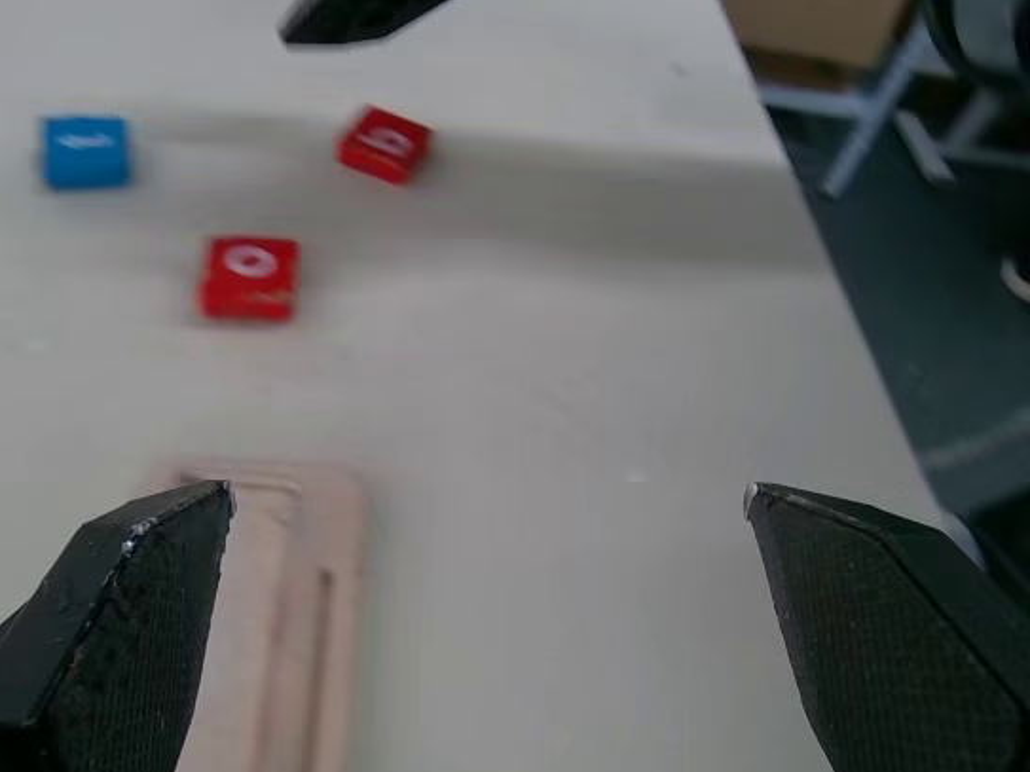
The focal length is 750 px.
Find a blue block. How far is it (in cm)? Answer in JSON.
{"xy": [88, 156], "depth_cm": 25.8}
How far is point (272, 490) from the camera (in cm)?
19.8
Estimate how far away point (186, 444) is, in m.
0.206
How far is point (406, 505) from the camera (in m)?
0.205
